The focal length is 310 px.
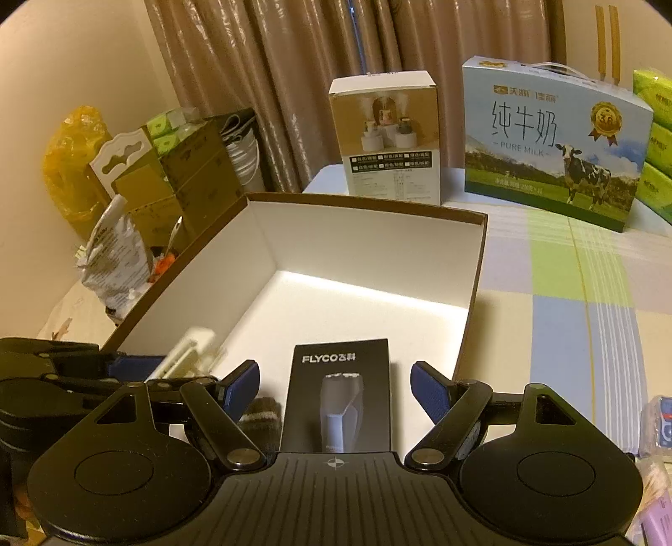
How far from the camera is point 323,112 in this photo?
1.258 m

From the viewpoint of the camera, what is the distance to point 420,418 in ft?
0.763

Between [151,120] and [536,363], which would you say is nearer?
[536,363]

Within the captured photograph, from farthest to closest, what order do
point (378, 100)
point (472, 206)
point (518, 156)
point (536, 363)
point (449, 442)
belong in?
point (472, 206), point (518, 156), point (378, 100), point (536, 363), point (449, 442)

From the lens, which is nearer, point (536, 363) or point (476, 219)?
point (476, 219)

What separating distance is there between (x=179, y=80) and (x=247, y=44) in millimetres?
493

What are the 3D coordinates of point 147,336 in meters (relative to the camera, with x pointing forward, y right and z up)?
(0.234, -0.162, -0.039)

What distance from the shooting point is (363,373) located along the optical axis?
0.739 feet

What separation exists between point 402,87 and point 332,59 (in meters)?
0.994

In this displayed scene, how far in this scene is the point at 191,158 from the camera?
891mm

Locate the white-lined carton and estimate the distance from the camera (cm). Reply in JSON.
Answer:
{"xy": [370, 234], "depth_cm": 28.1}

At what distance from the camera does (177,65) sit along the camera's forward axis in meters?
1.146

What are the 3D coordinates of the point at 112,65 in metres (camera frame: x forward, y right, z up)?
(0.923, -1.088, 1.091)

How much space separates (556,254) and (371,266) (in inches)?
9.35

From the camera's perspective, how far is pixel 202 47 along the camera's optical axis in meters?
1.078

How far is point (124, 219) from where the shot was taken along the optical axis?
776mm

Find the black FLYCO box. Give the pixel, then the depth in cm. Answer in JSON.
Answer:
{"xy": [338, 395], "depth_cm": 21.7}

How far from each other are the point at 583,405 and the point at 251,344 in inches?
13.06

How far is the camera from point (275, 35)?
95.8cm
